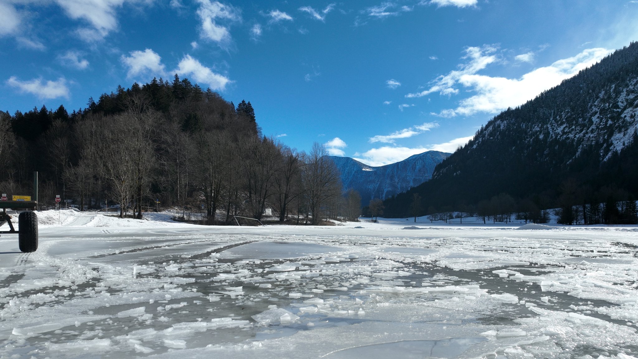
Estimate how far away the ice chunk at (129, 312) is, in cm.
356.2
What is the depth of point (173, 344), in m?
2.697
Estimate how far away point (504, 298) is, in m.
4.410
